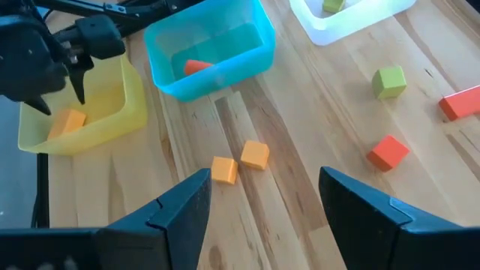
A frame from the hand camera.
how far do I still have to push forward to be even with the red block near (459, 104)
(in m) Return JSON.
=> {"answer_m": 0.202}
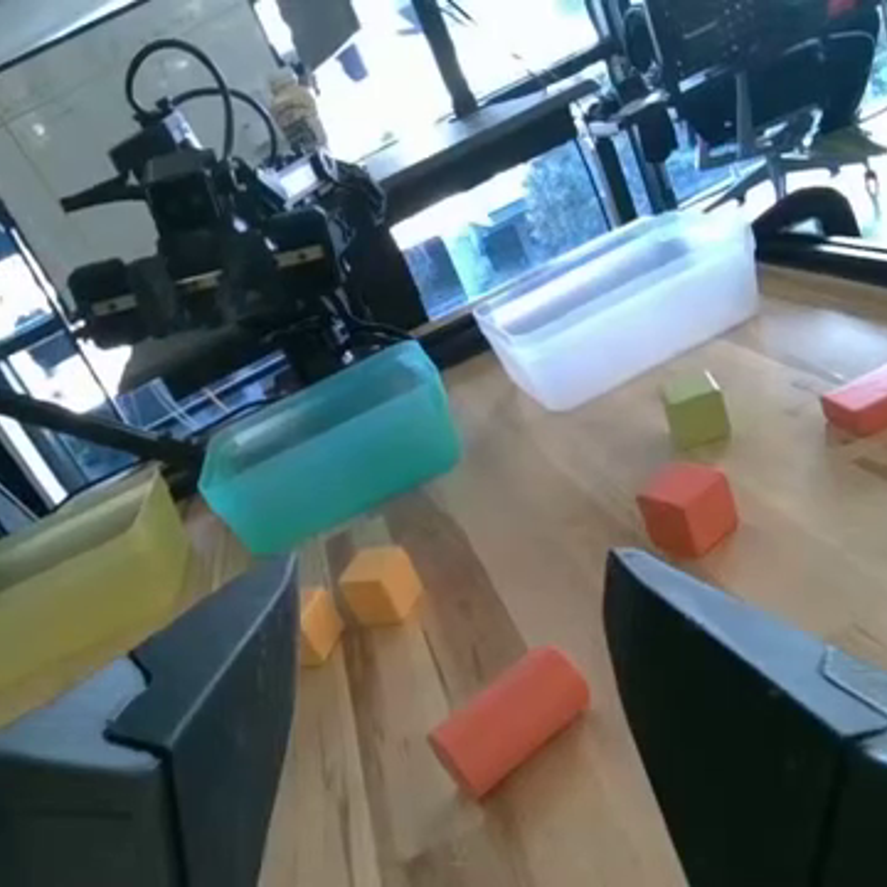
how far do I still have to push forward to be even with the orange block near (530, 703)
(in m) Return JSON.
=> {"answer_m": 0.157}
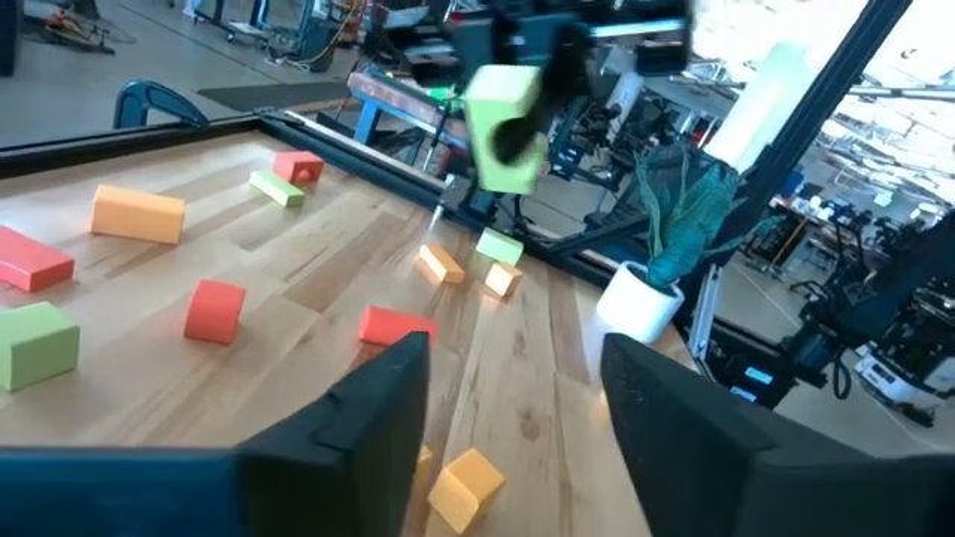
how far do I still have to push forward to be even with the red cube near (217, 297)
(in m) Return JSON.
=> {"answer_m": 0.207}
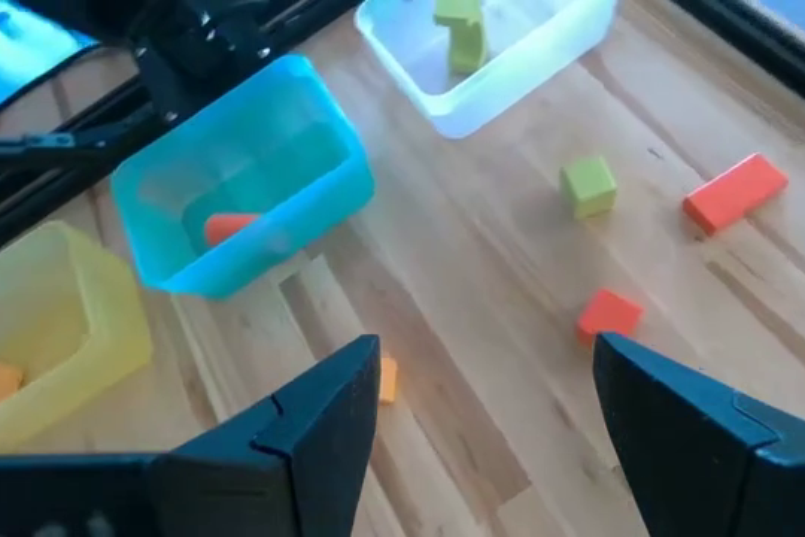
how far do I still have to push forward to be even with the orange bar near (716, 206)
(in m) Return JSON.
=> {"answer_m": 0.226}
